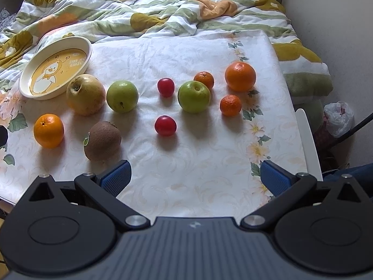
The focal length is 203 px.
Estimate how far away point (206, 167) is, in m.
0.276
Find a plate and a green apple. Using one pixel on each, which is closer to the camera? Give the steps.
Plate: pixel (29, 83), depth: about 34.7 cm
Green apple: pixel (122, 96), depth: about 29.6 cm
Comparison: 29.6 < 34.7
Answer: green apple
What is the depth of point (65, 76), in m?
0.363
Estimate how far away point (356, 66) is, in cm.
58.7
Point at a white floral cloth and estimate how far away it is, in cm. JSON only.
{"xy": [192, 169], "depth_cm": 27.4}
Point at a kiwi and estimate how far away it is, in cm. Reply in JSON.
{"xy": [102, 140], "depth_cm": 25.3}
